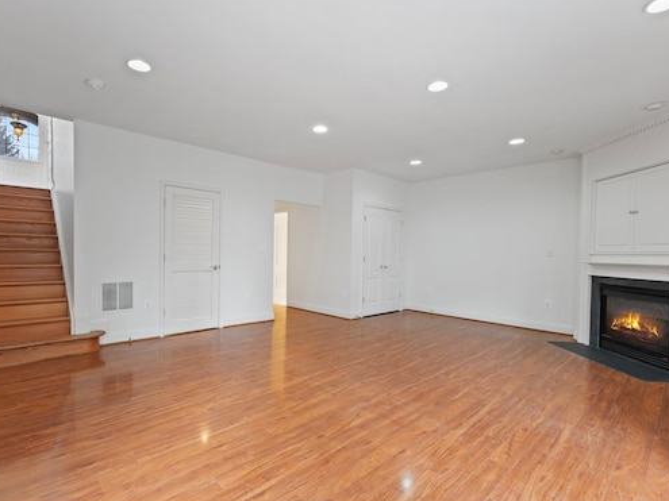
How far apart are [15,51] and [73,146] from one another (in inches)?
62.4

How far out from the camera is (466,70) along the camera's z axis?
9.73ft

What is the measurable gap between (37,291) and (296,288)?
174 inches

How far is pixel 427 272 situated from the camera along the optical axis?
7.29 m

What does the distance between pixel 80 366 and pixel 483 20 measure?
4.48 m

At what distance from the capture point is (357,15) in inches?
88.9

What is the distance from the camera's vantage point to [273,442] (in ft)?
7.20

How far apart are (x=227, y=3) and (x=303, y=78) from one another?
99cm

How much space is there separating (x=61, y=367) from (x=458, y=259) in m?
6.24

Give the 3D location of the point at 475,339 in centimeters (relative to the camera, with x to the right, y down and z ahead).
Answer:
(194, 126, 513)

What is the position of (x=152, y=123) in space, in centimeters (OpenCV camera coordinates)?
(-217, -149, 408)

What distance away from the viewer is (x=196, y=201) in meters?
5.05

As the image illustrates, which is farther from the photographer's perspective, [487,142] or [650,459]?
[487,142]

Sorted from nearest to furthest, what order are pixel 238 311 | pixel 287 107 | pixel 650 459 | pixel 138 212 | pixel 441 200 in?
pixel 650 459, pixel 287 107, pixel 138 212, pixel 238 311, pixel 441 200

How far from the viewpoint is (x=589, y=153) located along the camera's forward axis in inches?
199

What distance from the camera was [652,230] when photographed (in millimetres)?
4175

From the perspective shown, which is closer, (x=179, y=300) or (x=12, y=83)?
(x=12, y=83)

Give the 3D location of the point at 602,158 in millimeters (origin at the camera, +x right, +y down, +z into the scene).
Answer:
(3354, -1152, 4845)

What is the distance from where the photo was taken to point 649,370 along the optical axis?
4017 mm

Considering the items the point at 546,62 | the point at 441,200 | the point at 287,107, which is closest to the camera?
the point at 546,62

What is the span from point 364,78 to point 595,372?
12.3ft

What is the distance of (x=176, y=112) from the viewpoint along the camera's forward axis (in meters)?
3.76

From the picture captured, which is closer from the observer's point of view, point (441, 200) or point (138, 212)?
point (138, 212)
